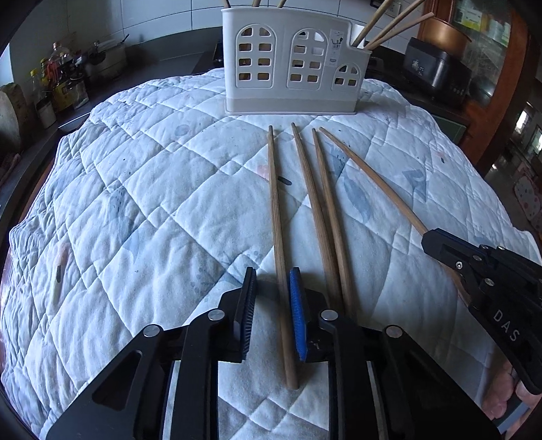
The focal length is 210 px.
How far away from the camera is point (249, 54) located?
187 mm

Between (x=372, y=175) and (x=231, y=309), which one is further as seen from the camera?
(x=372, y=175)

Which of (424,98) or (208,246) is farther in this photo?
(424,98)

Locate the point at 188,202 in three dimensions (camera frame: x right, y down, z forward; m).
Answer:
(-0.065, -0.014, 0.160)

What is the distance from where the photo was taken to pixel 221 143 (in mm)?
208

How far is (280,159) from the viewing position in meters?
0.197

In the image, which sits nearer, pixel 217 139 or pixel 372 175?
pixel 372 175

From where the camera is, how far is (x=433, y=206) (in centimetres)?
17.7

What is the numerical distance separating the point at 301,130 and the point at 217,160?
0.105 metres

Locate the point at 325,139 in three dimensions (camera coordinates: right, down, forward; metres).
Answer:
(0.061, -0.091, 0.225)

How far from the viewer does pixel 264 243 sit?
0.144m

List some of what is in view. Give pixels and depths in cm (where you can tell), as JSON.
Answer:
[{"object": "quilted cloth", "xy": [139, 189], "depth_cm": 16.7}, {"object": "black appliance", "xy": [437, 70]}, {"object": "white utensil holder", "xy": [295, 61], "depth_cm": 20.0}]

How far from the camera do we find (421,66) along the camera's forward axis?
538mm

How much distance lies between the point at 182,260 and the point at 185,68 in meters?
0.643

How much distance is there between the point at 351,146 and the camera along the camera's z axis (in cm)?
22.1

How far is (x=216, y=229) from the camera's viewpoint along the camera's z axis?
0.482 feet

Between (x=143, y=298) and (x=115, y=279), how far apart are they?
1.18 inches

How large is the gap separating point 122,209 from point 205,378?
16.3 cm
